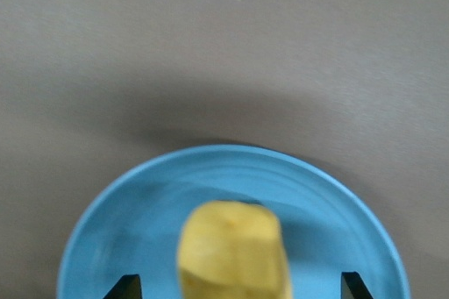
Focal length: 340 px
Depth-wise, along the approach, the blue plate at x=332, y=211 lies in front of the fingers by 2.7 cm.
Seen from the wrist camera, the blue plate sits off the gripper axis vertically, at 2.8 cm up.
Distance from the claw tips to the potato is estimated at 0.7 cm.
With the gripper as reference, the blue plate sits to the right.
